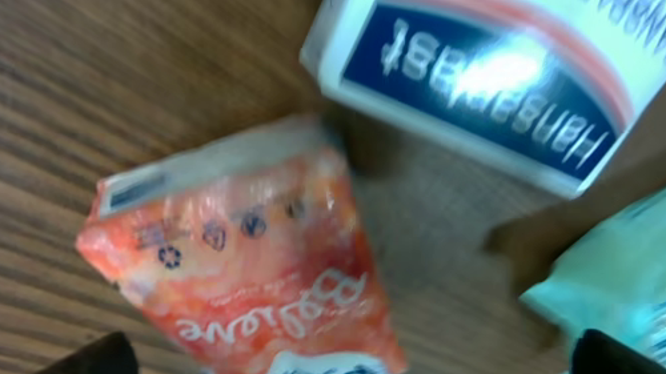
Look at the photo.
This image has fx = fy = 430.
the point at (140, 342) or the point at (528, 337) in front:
the point at (140, 342)
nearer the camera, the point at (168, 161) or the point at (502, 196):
the point at (168, 161)
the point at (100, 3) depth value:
9.0 cm
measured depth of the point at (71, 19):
9.0 cm
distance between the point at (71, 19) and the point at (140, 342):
9.1 cm
